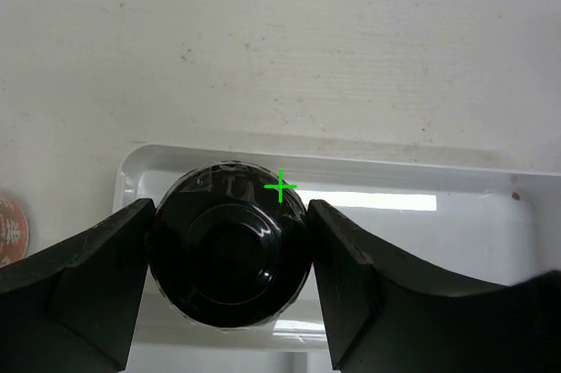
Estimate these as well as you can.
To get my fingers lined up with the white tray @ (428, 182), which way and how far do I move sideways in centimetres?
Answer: Right 12.4cm.
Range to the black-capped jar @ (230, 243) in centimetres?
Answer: 12.0cm.
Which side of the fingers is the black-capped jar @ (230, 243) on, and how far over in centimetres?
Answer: Right 0.1cm.
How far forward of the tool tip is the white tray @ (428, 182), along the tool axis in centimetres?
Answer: 6.6cm.
